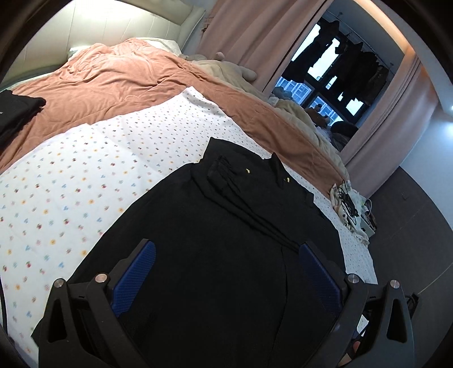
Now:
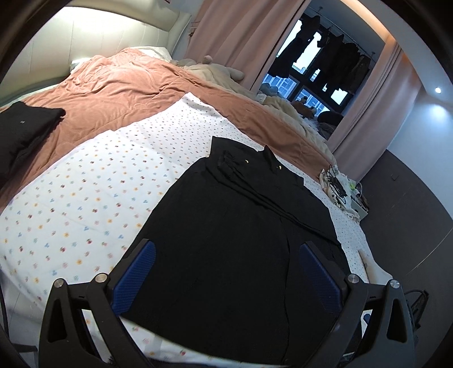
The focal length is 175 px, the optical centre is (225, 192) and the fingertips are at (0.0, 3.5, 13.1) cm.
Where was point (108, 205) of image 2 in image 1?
[54, 221]
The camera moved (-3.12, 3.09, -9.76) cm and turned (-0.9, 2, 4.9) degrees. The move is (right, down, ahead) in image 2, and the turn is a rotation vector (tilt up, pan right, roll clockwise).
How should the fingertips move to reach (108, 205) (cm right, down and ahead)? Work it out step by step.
Same point in image 1: (54, 221)
Lens distortion: too large to triangulate
Depth by eye ≈ 22.7 cm
Right of the camera ≈ -18.1 cm
Down from the camera ≈ 2.1 cm
From the fingertips = (right, down, depth) − fingertips = (-18.1, 2.1, 22.7) − (0.0, 3.5, 13.1) = (-18.1, -1.4, 9.6) cm
Is that point where the fingertips would close? no
